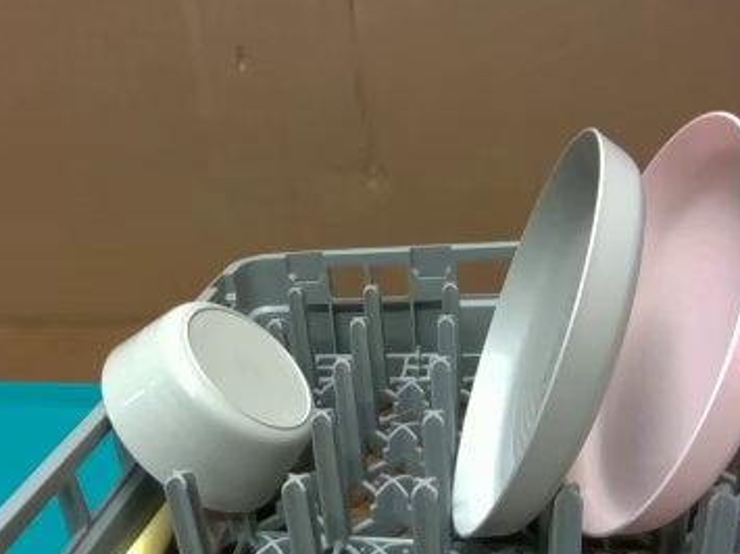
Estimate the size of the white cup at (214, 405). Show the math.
Actual span ≈ 10.6 cm
Edge pixels: (120, 346), (296, 457)
Span in the image = sqrt((296 - 120)^2 + (457 - 346)^2) = 208 px
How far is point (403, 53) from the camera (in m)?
0.537
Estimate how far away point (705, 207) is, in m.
0.283
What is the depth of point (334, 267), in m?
0.512
